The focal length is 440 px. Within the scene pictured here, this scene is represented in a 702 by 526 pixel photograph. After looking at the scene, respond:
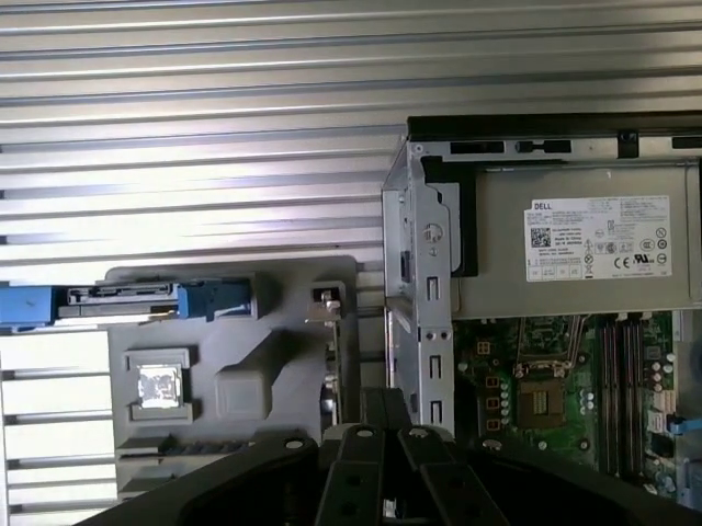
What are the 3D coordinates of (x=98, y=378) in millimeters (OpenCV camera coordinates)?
(-223, 97, 378)

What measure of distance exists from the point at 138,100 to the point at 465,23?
294 millimetres

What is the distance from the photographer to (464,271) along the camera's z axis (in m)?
0.212

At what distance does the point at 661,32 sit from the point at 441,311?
366 mm

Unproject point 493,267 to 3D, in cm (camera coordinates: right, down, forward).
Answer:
(7.3, 0.0, 22.4)

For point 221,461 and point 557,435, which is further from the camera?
point 557,435

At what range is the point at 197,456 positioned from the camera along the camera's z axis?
0.361 m

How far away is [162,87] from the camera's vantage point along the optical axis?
1.233 ft

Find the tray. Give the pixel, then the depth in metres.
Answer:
[307,386], 0.372 metres

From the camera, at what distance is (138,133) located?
1.234ft

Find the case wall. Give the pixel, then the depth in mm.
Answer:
(422, 275), 209 mm

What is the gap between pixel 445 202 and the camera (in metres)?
0.209

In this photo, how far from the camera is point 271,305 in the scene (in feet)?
1.220

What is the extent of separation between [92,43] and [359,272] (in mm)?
308

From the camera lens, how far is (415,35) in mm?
377

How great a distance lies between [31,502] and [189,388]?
0.177 m

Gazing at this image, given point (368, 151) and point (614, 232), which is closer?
point (614, 232)

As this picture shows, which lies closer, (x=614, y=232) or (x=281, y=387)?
(x=614, y=232)

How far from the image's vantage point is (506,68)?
0.378 m
